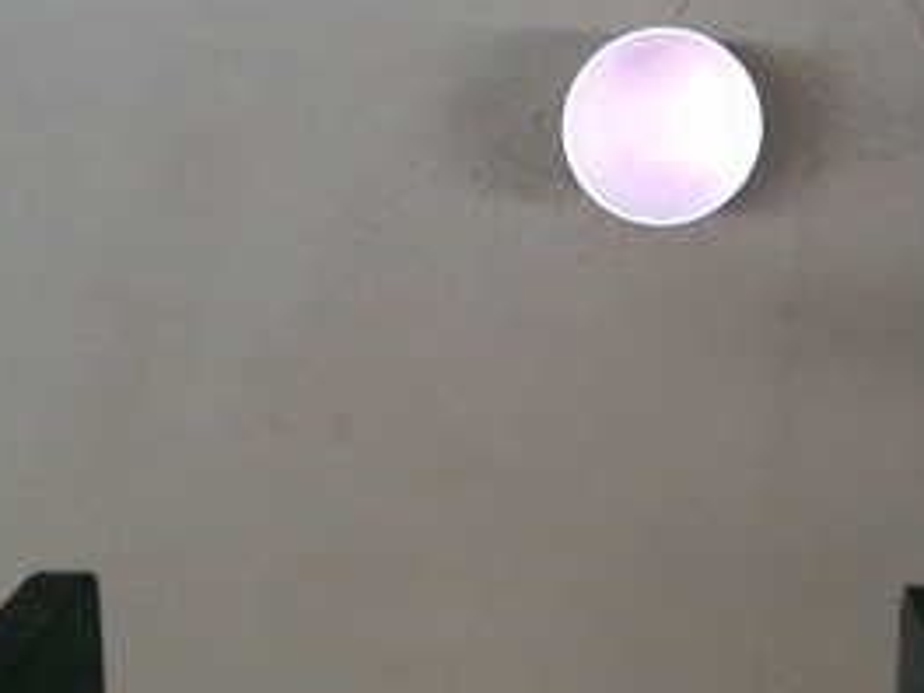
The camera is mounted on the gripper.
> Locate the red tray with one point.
red tray not found
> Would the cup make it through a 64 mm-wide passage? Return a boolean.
false
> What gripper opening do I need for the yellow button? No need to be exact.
not found
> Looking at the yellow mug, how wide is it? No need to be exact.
yellow mug not found
